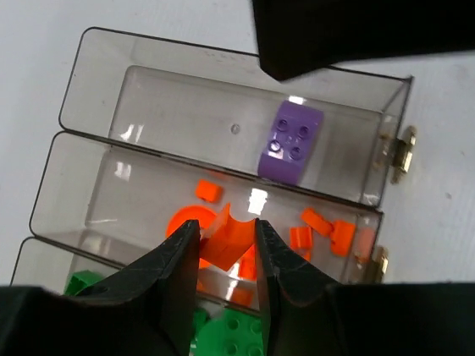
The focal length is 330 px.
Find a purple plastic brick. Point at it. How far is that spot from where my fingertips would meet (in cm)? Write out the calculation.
Where the fingertips would meet: pixel (225, 226), depth ≈ 14.9 cm
Purple plastic brick: pixel (295, 127), depth ≈ 23.9 cm
Forward = object depth - fingertip depth = 23.9 - 14.9 = 9.0 cm
Right of the fingertips ≈ 4.7 cm
Down from the fingertips ≈ -6.2 cm
Distance = √(forward² + right² + down²) = √(9.0² + 4.7² + (-6.2)²) = 11.9 cm
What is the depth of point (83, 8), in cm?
30.8
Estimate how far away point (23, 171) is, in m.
0.31
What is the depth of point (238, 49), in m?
0.28
